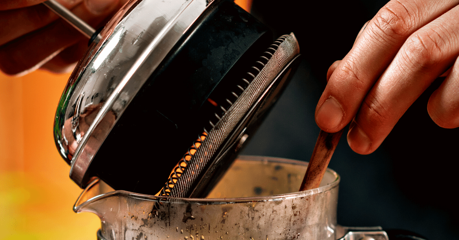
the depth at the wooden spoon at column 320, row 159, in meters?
It's about 0.181 meters away.
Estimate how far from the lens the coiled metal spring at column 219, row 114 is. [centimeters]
Estimated at 16.2 centimeters.
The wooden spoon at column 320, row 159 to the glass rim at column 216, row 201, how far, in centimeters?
Around 5.8 centimeters.
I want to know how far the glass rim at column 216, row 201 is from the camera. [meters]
That's 0.147 meters.
